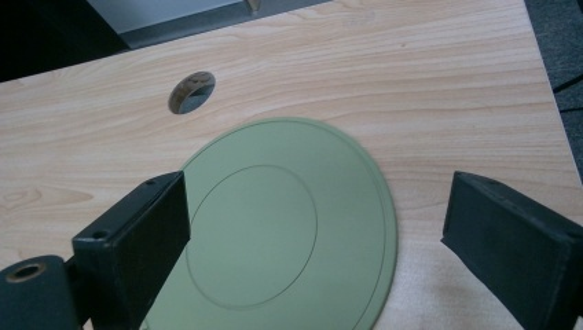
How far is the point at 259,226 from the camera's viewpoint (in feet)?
0.557

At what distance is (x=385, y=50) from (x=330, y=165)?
98 mm

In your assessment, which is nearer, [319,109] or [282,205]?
[282,205]

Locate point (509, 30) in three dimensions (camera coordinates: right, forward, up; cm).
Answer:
(13.2, 17.9, 8.1)

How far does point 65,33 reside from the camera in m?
1.228

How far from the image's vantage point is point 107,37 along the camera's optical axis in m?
1.396

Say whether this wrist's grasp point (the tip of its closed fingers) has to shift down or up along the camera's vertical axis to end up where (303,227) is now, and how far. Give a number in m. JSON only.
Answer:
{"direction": "down", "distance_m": 0.027}

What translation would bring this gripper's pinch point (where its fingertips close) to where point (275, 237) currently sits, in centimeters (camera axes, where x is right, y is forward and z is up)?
(-1.7, 5.0, -3.3)

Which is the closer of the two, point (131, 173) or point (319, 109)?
point (319, 109)

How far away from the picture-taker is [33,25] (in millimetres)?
1182

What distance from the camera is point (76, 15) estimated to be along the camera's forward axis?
127.3cm

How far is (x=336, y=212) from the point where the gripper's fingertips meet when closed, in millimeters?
51

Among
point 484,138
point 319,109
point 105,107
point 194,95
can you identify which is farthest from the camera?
point 105,107

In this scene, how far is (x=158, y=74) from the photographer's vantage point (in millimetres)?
302

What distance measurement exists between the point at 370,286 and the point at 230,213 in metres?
0.090

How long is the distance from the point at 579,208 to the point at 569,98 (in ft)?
3.219

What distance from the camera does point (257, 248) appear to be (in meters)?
0.163

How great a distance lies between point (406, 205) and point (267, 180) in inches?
3.15

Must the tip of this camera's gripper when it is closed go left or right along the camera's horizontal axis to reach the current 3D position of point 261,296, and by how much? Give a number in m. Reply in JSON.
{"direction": "left", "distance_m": 0.023}

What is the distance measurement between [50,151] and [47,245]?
0.389 ft

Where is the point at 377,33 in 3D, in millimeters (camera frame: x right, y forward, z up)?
(63, 219, 96)

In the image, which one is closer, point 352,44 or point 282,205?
point 282,205

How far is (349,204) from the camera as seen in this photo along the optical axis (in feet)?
0.514

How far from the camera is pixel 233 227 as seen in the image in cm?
17.5

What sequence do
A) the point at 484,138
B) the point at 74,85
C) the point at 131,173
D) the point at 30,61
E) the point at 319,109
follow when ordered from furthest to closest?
the point at 30,61 > the point at 74,85 > the point at 131,173 > the point at 319,109 > the point at 484,138

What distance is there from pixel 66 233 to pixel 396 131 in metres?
0.257

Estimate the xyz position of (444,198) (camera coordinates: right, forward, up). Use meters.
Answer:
(0.076, 0.146, -0.017)
